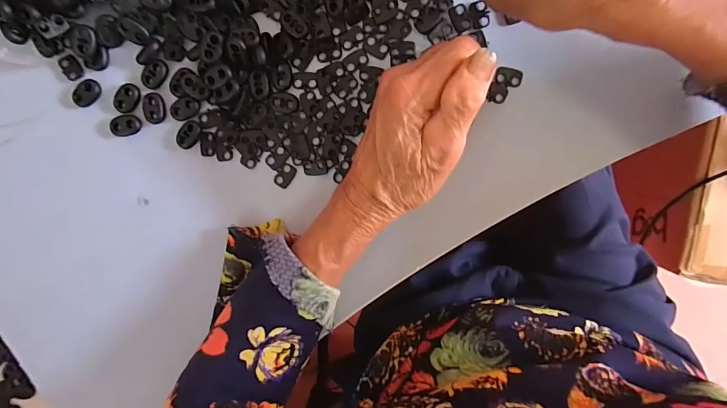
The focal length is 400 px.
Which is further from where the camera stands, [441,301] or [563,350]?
[441,301]

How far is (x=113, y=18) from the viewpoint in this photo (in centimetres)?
28.2

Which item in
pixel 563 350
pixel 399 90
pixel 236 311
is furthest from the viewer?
pixel 563 350

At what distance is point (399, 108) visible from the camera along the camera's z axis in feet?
0.703

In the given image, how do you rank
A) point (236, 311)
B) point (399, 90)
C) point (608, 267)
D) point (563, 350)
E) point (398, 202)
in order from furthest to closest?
point (608, 267), point (563, 350), point (236, 311), point (398, 202), point (399, 90)

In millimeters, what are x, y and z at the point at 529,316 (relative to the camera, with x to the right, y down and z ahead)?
(154, 104, 361)

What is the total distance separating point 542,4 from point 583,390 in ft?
0.874

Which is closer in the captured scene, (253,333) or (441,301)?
(253,333)

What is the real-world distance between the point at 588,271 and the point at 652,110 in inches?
7.40

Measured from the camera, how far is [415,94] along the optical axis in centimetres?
21.1

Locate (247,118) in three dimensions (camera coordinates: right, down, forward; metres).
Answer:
(-0.083, -0.062, 0.286)

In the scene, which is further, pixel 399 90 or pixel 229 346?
pixel 229 346

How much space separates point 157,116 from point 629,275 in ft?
1.521

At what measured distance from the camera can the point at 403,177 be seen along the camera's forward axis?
0.230 meters

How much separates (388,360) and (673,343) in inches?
10.96

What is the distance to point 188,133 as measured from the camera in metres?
0.292

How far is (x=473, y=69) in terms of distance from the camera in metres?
0.204

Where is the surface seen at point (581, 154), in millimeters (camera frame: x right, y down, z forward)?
(157, -36, 280)

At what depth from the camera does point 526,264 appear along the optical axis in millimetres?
414

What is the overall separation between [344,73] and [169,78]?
0.128 m

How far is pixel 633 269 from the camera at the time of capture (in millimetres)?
412

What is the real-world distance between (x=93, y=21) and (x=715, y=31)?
365 millimetres

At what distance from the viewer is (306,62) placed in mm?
285
